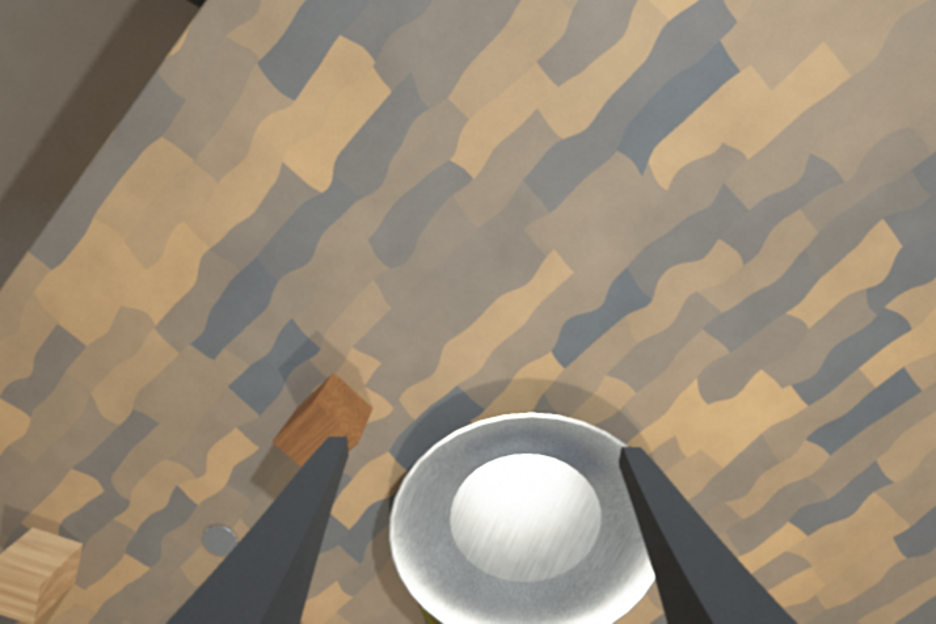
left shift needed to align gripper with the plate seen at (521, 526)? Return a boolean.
false
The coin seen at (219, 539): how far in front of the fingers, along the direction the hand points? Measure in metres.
0.157 m
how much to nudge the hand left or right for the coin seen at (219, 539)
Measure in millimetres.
left 185 mm
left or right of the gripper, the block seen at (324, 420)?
left
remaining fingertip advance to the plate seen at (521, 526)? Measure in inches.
6.2 in
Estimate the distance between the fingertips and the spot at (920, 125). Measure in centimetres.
32.1 cm
